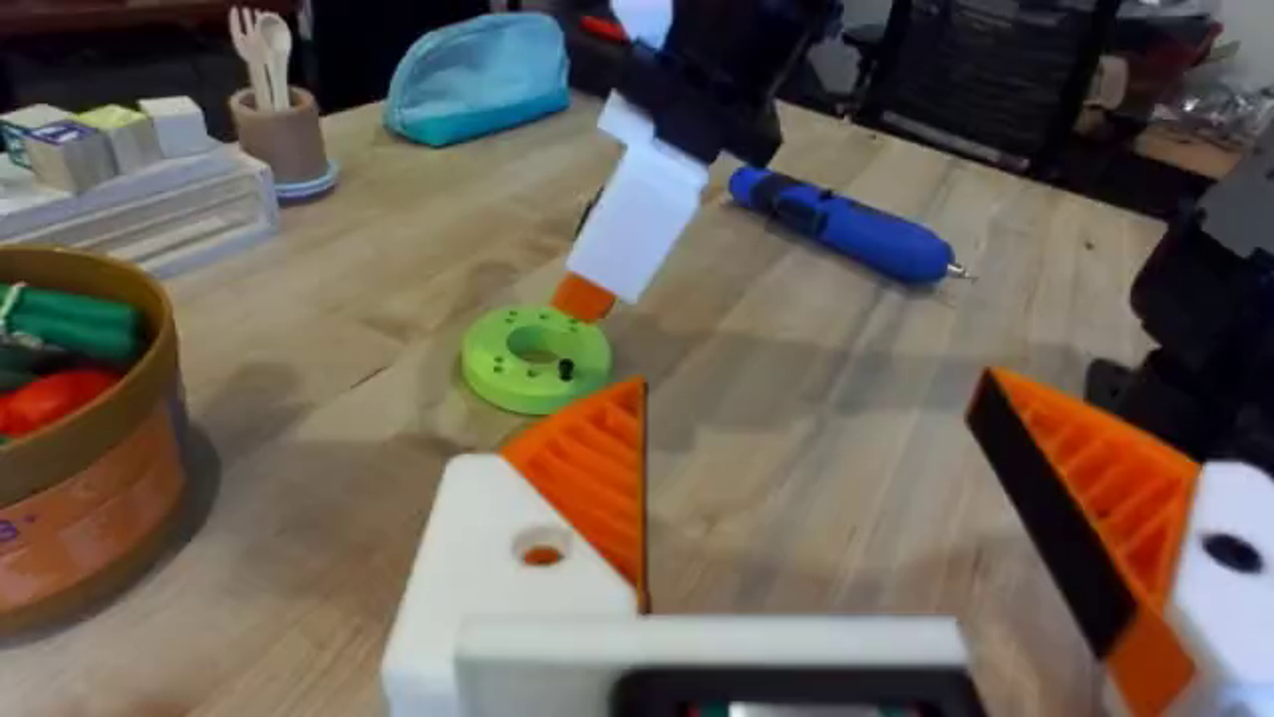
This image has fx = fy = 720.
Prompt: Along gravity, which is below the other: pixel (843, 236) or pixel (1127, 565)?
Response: pixel (843, 236)

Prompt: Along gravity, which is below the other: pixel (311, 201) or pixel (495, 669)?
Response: pixel (311, 201)

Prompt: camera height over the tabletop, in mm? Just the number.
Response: 280

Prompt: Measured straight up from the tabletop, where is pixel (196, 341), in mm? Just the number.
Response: 0

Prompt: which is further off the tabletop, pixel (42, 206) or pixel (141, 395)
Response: pixel (141, 395)

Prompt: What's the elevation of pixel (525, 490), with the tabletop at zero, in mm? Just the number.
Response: 191

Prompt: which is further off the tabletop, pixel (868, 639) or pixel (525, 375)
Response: pixel (868, 639)

